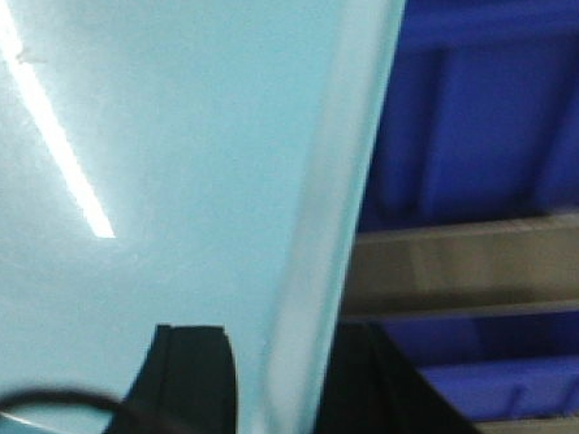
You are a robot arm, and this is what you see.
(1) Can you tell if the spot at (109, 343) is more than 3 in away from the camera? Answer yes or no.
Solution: yes
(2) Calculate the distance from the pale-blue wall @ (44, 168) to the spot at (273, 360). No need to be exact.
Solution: My estimate is 4 in.
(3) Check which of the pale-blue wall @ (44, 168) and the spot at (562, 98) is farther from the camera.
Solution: the spot at (562, 98)
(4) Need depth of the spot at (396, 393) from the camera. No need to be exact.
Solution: Depth: 3 in.
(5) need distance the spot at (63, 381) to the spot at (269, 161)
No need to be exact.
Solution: They're about 4 in apart.
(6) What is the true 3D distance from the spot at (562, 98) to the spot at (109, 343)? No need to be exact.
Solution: The distance is about 11 in.
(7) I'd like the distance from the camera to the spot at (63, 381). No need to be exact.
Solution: Approximately 9 in.
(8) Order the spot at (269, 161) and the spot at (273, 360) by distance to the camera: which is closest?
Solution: Going with the spot at (273, 360).
